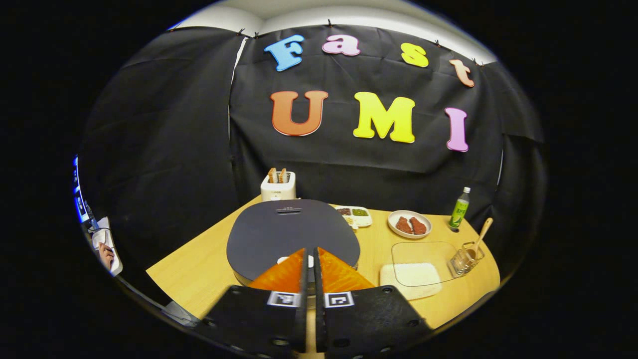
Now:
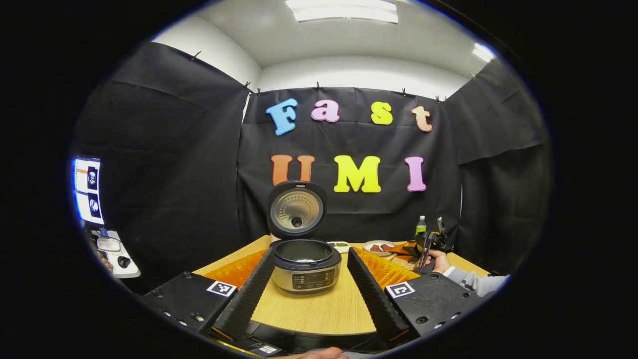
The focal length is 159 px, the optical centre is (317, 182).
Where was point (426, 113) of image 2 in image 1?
[466, 69]
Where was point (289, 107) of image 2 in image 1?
[293, 43]
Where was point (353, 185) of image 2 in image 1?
[379, 129]
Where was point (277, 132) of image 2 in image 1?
[279, 68]
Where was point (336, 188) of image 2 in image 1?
[356, 132]
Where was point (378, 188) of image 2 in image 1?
[411, 138]
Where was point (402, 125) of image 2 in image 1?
[441, 72]
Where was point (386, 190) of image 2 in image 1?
[421, 142]
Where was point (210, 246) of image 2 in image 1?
[202, 211]
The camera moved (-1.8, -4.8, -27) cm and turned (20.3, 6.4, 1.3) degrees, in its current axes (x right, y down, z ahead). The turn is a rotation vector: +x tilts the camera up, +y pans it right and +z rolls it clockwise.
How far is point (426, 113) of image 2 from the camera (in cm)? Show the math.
Same point in image 1: (466, 69)
Lens distortion: too large to triangulate
Depth ≈ 105.1 cm
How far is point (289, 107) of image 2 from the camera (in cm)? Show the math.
Same point in image 1: (293, 43)
Lens distortion: too large to triangulate
Depth ≈ 118.2 cm
